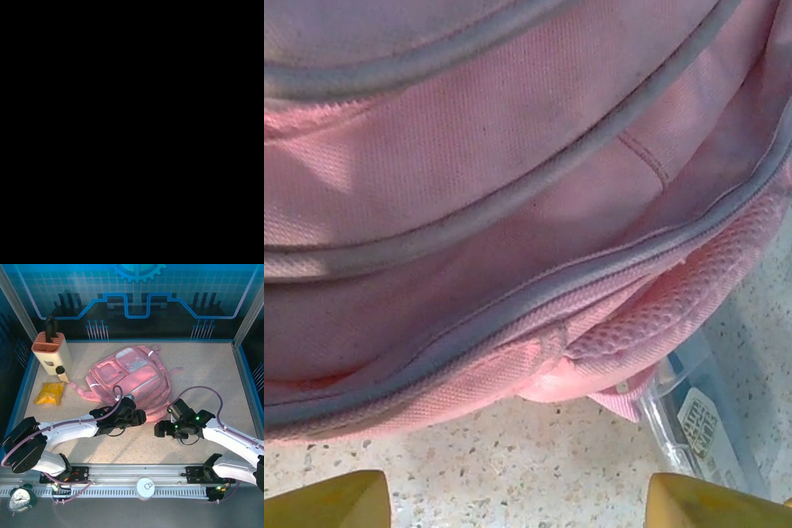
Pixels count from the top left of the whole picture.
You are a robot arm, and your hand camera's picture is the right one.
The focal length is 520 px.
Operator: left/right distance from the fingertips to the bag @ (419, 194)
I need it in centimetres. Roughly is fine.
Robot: That's 2 centimetres to the left.
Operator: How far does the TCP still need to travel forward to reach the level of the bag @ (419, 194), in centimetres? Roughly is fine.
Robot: 4 centimetres in the pointing direction.
